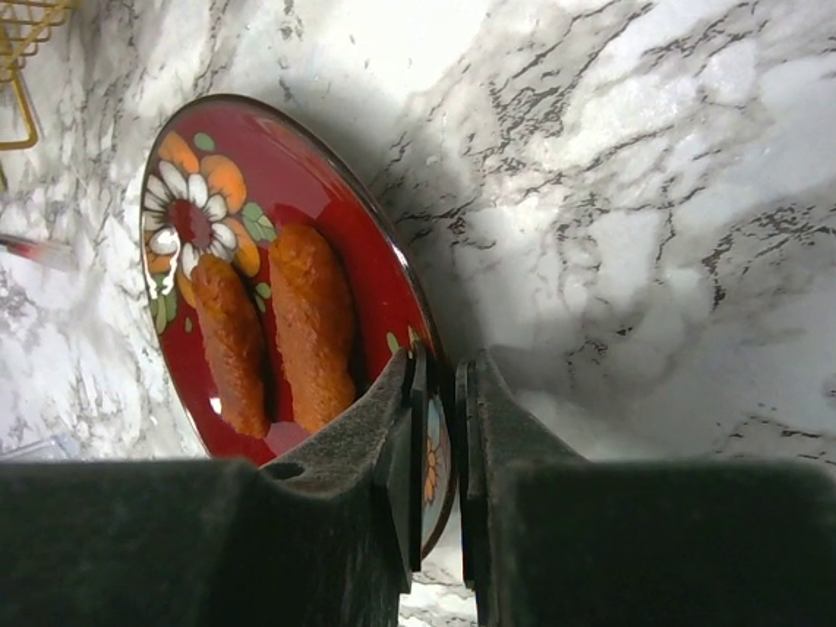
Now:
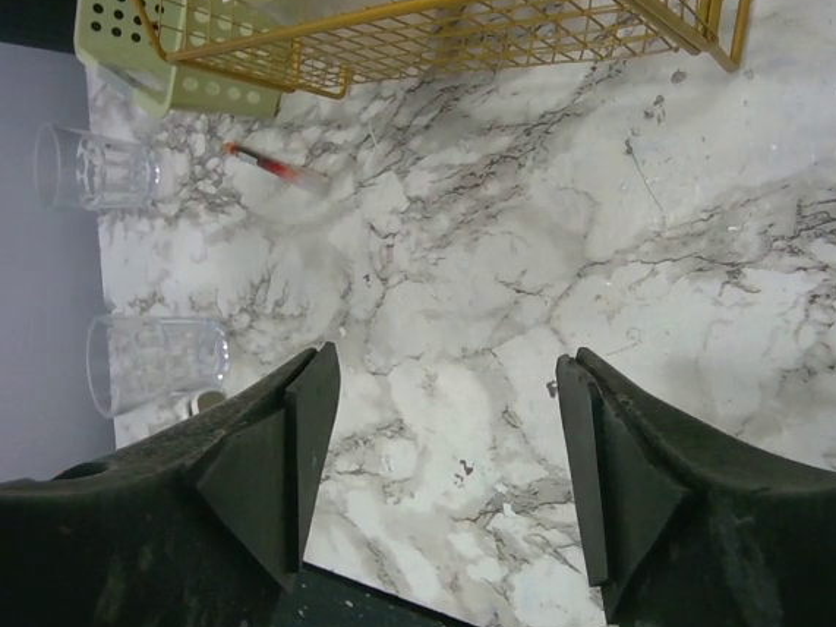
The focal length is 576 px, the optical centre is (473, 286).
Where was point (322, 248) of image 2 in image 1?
[101, 329]
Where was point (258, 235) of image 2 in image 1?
[54, 331]
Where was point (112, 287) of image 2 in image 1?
out of view
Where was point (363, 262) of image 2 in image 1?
[135, 335]
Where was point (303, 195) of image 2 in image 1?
[63, 273]
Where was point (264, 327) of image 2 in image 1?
[100, 432]
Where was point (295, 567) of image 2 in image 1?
on the gripper
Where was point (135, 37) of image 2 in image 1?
out of view
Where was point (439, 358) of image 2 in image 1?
hidden
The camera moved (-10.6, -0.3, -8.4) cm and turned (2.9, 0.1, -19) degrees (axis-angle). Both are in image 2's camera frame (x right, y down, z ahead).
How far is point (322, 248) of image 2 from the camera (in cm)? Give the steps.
Match in image 1: (101, 329)
Lens distortion: small
Corrected for the turn = (101, 329) rotated by (-2.9, -0.1, 19) degrees = (101, 234)
Shift in x = 101 - 322 = -221 px
Pixels from centre = 101 - 473 = -372 px
Depth = (focal length * move right - pixels from centre * move ahead) / shift = (576 * (-10.6) - (-372) * (-8.4)) / (-221) = (-6105.6 - 3124.8) / (-221) = -9230.4 / (-221) = 41.8 cm
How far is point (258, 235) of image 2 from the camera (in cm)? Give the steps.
Match in image 1: (54, 331)
Lens distortion: small
Corrected for the turn = (54, 331) rotated by (-2.9, -0.1, 19) degrees = (56, 221)
Shift in x = 56 - 258 = -202 px
Pixels from centre = 56 - 473 = -417 px
Depth = (focal length * move right - pixels from centre * move ahead) / shift = (576 * (-10.6) - (-417) * (-8.4)) / (-202) = (-6105.6 - 3502.8) / (-202) = -9608.4 / (-202) = 47.6 cm
